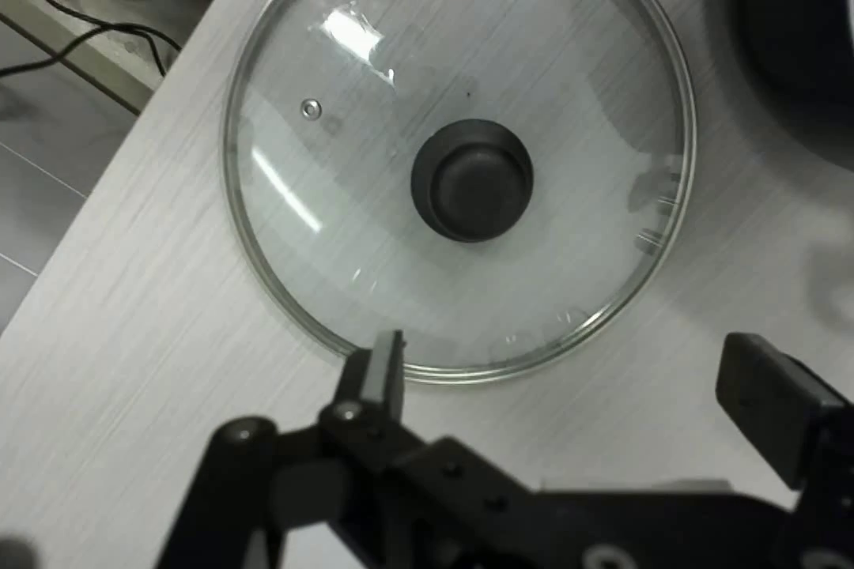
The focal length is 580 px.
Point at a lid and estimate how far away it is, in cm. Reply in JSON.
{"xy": [461, 133], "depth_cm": 26.3}
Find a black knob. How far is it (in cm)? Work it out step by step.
Location: (471, 176)
Endpoints: (472, 119), (472, 242)
Apparent size = 242 − 119 = 123 px
True size ≈ 5.6 cm
Distance = focal length × true size ÷ apparent size = 580 × 5.6 ÷ 123 = 26.4 cm
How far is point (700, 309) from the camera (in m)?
0.353
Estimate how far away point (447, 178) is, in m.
0.256
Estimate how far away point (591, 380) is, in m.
0.365
